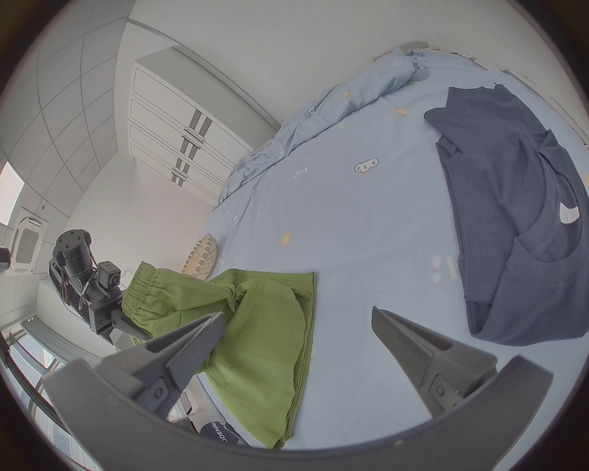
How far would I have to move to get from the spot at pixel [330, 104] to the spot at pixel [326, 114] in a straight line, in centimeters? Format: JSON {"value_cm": 5}
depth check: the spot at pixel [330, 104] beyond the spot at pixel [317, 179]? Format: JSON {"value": true}
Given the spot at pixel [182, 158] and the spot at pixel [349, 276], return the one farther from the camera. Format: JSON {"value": "spot at pixel [182, 158]"}
